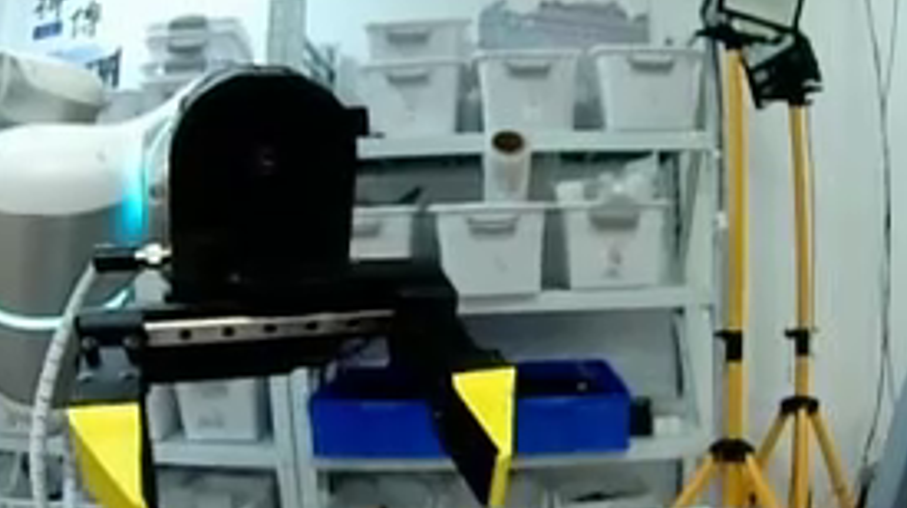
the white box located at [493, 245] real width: 0.8 ft
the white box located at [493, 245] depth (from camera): 5.7 ft
